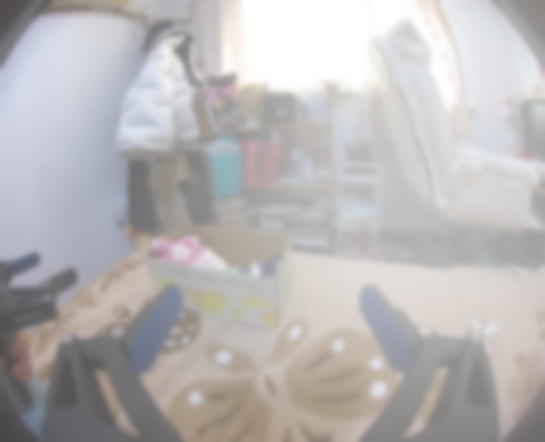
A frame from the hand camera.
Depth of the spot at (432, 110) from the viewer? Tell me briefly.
The estimated depth of the spot at (432, 110) from the camera is 16.8 inches.
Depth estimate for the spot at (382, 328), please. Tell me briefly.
The spot at (382, 328) is at a depth of 3.0 inches.
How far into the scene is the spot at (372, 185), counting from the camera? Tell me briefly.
In camera coordinates, the spot at (372, 185) has a depth of 40.7 inches.
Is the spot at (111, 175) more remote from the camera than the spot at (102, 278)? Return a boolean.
true
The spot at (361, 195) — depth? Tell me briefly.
The camera is separated from the spot at (361, 195) by 41.9 inches.
